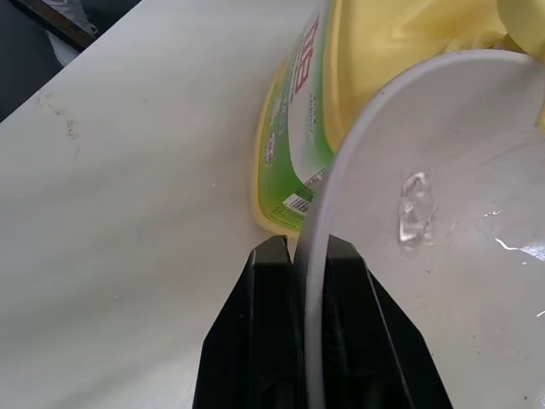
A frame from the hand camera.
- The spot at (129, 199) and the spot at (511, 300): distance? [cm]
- About 21.0 cm apart.
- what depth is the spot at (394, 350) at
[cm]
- It's 6.1 cm away.
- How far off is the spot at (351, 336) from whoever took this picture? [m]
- Maybe 0.062 m.
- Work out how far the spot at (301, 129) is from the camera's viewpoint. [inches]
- 7.2 in from the camera.
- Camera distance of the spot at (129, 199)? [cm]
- About 25.1 cm from the camera.
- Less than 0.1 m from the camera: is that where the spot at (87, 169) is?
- No
